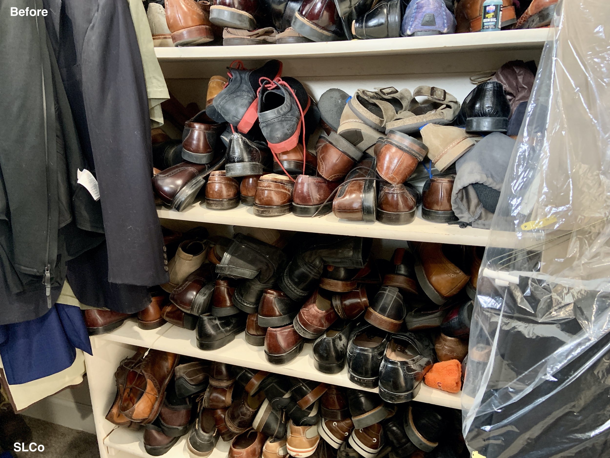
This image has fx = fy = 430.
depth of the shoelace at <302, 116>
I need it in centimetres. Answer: It's roughly 83.5 cm from the lens.
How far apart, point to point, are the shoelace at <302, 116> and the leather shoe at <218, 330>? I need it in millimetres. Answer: I'd say 483 mm.
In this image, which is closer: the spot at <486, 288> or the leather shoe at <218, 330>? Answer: That's the spot at <486, 288>.
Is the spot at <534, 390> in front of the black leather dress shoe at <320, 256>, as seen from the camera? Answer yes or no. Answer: Yes.
